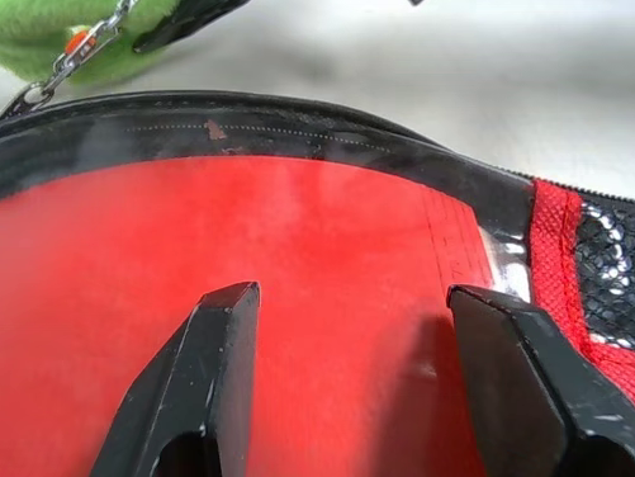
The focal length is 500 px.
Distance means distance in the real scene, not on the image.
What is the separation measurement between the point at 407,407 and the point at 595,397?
1.64 inches

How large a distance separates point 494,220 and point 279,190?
59 mm

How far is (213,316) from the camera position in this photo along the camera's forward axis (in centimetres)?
8.2

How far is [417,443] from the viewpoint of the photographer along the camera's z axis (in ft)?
0.312

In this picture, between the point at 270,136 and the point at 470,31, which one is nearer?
the point at 270,136

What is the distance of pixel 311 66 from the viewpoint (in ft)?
0.644

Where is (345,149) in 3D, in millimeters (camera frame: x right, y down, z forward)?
(8, -27, 151)

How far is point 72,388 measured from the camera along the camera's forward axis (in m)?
0.101

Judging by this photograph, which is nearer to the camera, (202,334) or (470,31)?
(202,334)

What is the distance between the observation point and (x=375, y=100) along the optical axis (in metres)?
0.185

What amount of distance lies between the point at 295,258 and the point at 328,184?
28mm

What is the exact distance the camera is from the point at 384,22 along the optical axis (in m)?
0.224

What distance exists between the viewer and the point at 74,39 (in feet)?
0.498

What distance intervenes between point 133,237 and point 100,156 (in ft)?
0.106

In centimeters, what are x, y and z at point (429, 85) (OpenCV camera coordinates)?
(4.3, -5.9, 19.6)

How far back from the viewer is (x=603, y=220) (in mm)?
126

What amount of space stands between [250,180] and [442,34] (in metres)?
0.130

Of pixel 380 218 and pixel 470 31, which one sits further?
pixel 470 31

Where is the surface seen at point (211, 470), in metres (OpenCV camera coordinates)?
(-0.014, 0.030, 0.063)

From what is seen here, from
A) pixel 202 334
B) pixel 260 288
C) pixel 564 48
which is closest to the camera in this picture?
pixel 202 334

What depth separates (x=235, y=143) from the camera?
15.3 cm

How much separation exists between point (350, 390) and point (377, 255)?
0.037 metres

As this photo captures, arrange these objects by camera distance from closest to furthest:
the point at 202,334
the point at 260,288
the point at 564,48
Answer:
the point at 202,334, the point at 260,288, the point at 564,48
